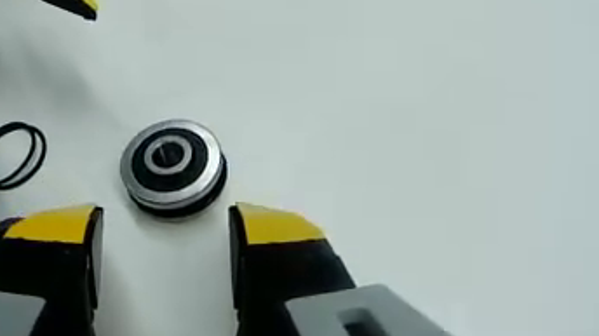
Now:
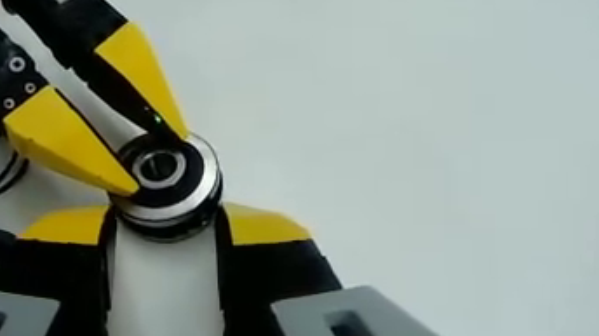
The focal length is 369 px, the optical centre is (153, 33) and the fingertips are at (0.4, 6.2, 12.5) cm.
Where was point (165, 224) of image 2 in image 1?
[173, 206]
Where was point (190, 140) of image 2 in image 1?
[196, 129]
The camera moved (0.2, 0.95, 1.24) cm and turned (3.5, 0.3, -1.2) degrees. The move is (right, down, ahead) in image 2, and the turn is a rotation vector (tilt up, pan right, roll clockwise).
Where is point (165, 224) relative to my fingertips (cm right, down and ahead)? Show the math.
In image 1: (173, 206)
Lens distortion: too large to triangulate
Depth ≈ 11.2 cm
Right of the camera ≈ 0.4 cm
Down from the camera ≈ 6.4 cm
From the fingertips = (right, down, depth) − fingertips = (0.4, 6.4, 11.2) − (0.4, 6.2, 12.5) = (0.0, 0.2, -1.3) cm
Between the fingers? yes
